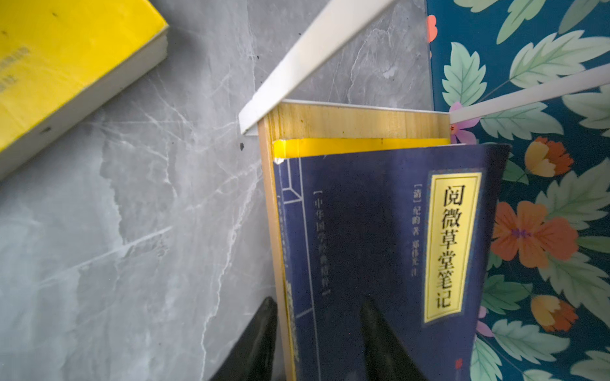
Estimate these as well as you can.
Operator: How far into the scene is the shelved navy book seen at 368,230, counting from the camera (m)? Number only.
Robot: 0.11
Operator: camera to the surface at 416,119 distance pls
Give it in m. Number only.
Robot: 0.18
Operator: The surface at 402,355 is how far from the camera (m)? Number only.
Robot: 0.06
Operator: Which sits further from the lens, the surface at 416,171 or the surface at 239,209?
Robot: surface at 239,209
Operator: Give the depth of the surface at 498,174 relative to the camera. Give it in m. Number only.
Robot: 0.13
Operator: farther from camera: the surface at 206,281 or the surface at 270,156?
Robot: surface at 206,281
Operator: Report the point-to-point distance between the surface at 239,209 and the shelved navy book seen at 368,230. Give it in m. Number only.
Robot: 0.08
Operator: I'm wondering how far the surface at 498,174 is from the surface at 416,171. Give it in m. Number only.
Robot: 0.06
